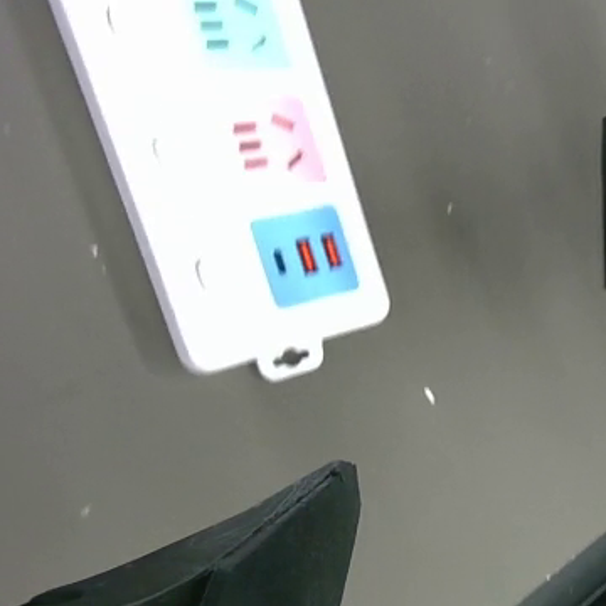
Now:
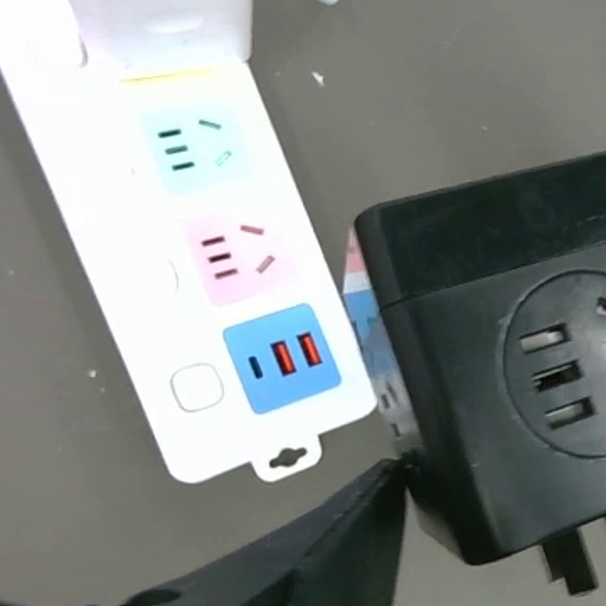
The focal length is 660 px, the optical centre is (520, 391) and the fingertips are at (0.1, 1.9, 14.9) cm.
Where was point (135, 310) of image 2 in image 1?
[163, 187]
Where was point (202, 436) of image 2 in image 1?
[223, 323]
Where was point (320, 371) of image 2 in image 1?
[339, 272]
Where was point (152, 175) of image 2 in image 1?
[186, 48]
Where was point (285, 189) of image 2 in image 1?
[314, 86]
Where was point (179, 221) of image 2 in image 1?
[211, 101]
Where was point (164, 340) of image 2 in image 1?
[191, 222]
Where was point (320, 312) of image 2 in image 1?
[343, 215]
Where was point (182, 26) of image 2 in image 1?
out of view
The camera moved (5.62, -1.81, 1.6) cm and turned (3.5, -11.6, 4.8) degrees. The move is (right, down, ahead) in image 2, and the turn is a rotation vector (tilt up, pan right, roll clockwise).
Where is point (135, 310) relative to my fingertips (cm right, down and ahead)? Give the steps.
In image 1: (163, 187)
Lens distortion: small
With the camera's turn undone = (163, 187) rotated by (-3.5, 11.6, -4.8) degrees = (312, 267)
Disparity in x = 312 − 135 = 177 px
Pixels from centre = 312 − 520 = -208 px
Depth = (focal length × move right − pixels from centre × move ahead) / disparity = (660 × 5.62 − (-208) × 1.6) / 177 = (3709.2 − (-332.8)) / 177 = 4042 / 177 = 22.8 cm
Right of the camera ≈ -13.5 cm
Down from the camera ≈ -2.8 cm
Offset = (right, down, depth) − fingertips = (-13.5, -2.8, 22.8) − (0.1, 1.9, 14.9) = (-13.6, -4.7, 7.9) cm
If I closed now, would that point be between the fingertips? no
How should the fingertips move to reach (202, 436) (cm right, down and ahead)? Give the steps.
In image 1: (223, 323)
Lens distortion: small
With the camera's turn undone = (223, 323) rotated by (-3.5, 11.6, -4.8) degrees = (370, 385)
Disparity in x = 370 − 202 = 168 px
Pixels from centre = 370 − 520 = -150 px
Depth = (focal length × move right − pixels from centre × move ahead) / disparity = (660 × 5.62 − (-150) × 1.6) / 168 = (3709.2 − (-240)) / 168 = 3949.2 / 168 = 23.5 cm
Right of the camera = (x − centre x) × depth / focal length = (202 − 520) × 23.5 / 660 = -11.3 cm
Down from the camera = (y − centre y) × depth / focal length = (436 − 391) × 23.5 / 660 = 1.6 cm
Offset = (right, down, depth) − fingertips = (-11.3, 1.6, 23.5) − (0.1, 1.9, 14.9) = (-11.4, -0.3, 8.6) cm
If I closed now, would that point be between the fingertips? no
